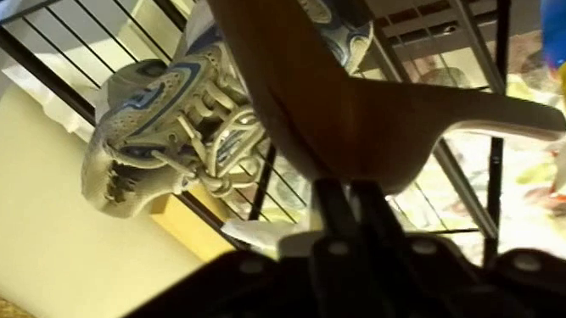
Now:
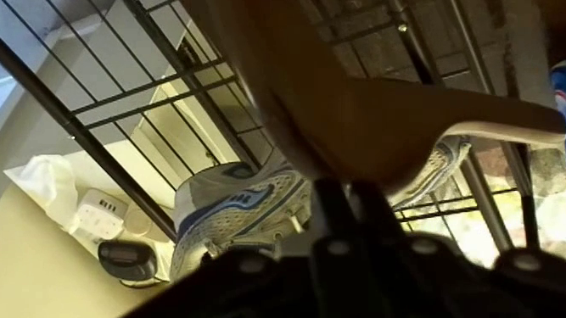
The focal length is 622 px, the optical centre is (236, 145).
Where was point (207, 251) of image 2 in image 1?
[106, 155]
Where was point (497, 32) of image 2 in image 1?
out of view
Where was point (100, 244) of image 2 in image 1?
hidden
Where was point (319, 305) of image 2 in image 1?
on the gripper
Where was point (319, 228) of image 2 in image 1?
on the gripper
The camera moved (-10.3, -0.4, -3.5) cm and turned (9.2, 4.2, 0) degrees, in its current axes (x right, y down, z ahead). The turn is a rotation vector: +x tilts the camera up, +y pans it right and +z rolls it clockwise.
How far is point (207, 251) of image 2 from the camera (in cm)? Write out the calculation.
Match in image 1: (106, 155)
Lens distortion: small
Without the rotation = (106, 155) rotated by (-9.2, -4.2, 0) degrees = (55, 257)
Shift in x = 55 - 207 = -152 px
Pixels from centre = 55 - 236 = -181 px
Depth = (focal length * move right - pixels from centre * move ahead) / shift = (622 * (-10.3) - (-181) * (-3.5)) / (-152) = (-6406.6 - 633.5) / (-152) = -7040.1 / (-152) = 46.3 cm
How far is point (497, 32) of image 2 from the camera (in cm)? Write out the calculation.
Match in image 1: out of view, so can't triangulate
Depth by eye: about 72.6 cm
